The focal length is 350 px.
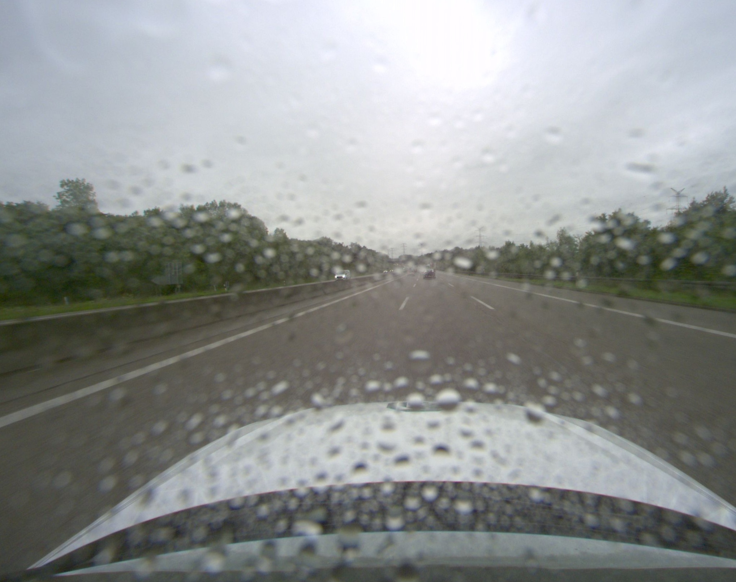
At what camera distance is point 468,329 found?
868cm

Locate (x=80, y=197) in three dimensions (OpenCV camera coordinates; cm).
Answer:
(-4900, -1625, 6655)

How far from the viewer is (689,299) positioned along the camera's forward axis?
11.8 meters

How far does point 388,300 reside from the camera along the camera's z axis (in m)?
17.9

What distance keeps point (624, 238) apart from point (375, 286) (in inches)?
822

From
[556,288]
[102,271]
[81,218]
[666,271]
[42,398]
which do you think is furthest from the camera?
[81,218]

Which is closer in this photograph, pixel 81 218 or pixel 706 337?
pixel 706 337

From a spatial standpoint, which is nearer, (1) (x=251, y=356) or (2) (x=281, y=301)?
(1) (x=251, y=356)

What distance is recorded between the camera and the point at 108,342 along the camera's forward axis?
816cm

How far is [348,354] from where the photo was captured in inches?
258

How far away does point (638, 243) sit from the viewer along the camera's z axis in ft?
71.5

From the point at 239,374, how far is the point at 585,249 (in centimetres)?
2855

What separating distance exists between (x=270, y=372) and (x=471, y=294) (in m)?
15.8

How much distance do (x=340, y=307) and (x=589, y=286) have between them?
52.6 feet

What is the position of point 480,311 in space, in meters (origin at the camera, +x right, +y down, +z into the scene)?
(4.09, 0.71, 12.20)

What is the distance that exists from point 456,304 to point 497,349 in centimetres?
792

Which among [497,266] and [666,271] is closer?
[666,271]

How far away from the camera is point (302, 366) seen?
587cm

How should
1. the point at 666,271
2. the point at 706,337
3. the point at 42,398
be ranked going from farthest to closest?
the point at 666,271 > the point at 706,337 > the point at 42,398

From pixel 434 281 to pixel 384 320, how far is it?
41.8 m

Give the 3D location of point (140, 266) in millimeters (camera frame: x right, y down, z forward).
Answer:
(-30978, -3486, 52913)

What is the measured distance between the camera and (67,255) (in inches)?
1780

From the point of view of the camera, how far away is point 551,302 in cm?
1409
